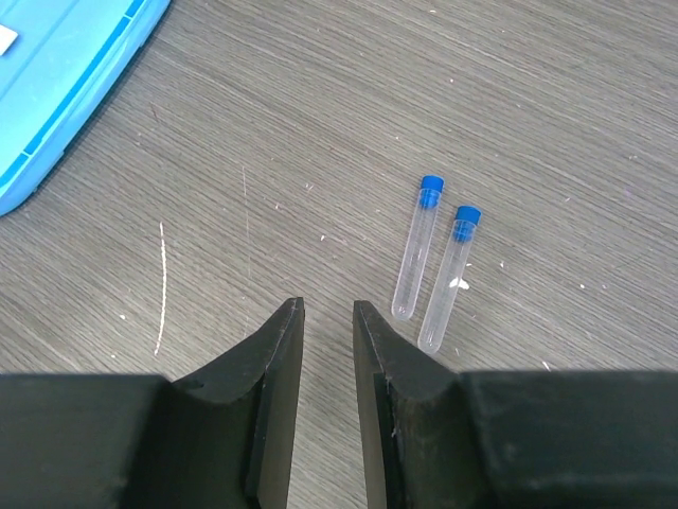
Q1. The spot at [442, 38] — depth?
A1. 0.271 meters

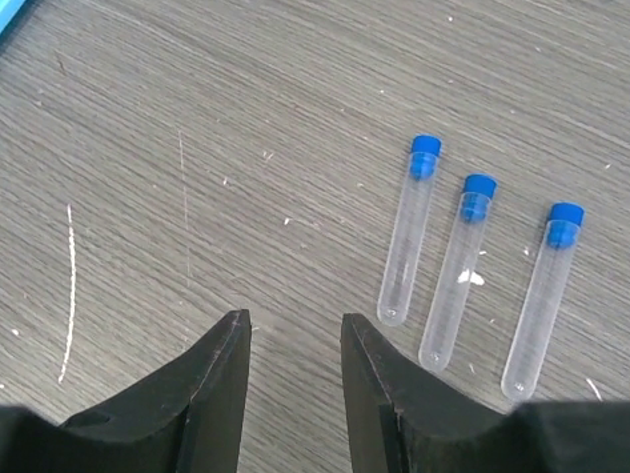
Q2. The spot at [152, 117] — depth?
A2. 0.252 meters

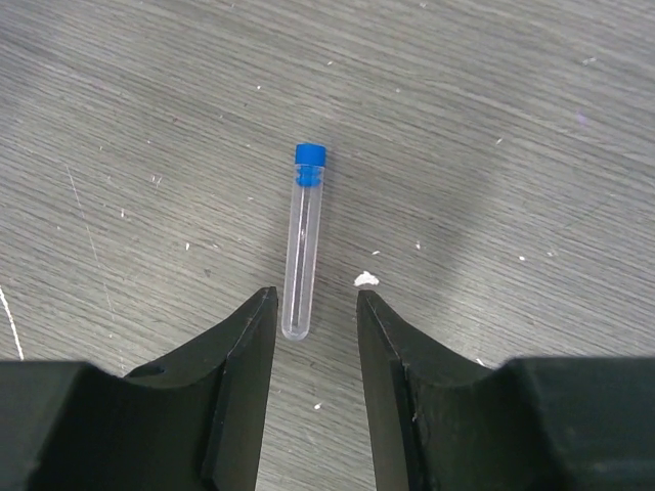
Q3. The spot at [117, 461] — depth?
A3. 0.042 meters

